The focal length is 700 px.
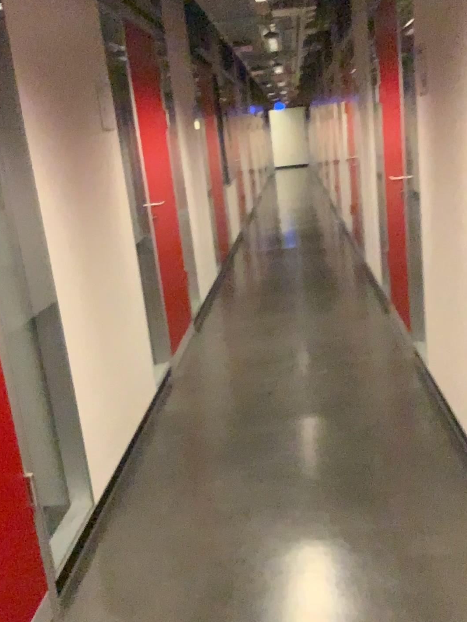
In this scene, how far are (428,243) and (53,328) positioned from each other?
1.86 metres

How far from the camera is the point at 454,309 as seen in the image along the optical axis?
2926mm

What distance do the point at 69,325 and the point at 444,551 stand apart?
1541 mm

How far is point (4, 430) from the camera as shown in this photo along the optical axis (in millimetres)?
1987

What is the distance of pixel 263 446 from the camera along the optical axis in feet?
10.6

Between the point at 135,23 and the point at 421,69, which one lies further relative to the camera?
the point at 135,23

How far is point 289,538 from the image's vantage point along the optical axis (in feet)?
8.12

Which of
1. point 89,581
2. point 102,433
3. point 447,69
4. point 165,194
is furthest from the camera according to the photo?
point 165,194

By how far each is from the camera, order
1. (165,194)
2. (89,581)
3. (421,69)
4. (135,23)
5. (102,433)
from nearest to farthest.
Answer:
(89,581) < (102,433) < (421,69) < (135,23) < (165,194)

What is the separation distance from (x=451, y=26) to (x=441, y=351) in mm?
1439

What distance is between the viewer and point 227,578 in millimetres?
2292

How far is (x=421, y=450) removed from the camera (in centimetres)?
300

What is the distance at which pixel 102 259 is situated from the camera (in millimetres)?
3162

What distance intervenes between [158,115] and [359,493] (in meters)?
2.92

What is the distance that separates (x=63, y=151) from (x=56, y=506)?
1347 millimetres

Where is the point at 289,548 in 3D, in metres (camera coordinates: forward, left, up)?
(2.42, -0.20, -0.82)

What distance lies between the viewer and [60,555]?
2437mm

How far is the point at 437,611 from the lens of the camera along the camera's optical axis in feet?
6.64

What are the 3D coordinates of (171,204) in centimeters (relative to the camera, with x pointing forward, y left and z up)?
(484, 42, 73)

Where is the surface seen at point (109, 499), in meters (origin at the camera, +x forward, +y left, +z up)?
(2.93, 0.52, -0.78)

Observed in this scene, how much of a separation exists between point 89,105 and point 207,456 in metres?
1.66

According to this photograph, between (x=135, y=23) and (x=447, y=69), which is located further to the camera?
(x=135, y=23)
